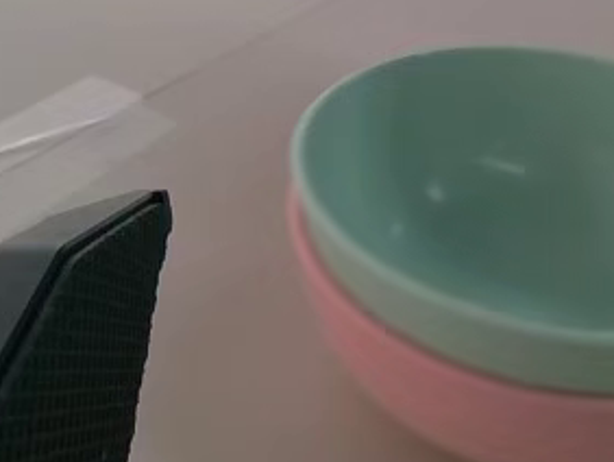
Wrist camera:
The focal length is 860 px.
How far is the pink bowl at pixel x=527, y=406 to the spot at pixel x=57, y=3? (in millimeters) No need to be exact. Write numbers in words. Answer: Three hundred sixty-five millimetres
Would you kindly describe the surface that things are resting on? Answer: They are on a plain, pale greyish surface with what looks like clear tape on it at the left.
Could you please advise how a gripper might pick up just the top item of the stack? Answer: Grip its rim and lift gently.
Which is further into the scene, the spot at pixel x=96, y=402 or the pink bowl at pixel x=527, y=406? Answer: The pink bowl at pixel x=527, y=406
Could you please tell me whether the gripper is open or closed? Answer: I can't tell for certain, because only one dark, ridged finger is clearly in view.
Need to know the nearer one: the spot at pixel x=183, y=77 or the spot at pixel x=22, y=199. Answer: The spot at pixel x=22, y=199
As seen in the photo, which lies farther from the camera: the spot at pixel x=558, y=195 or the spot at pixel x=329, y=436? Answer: The spot at pixel x=558, y=195
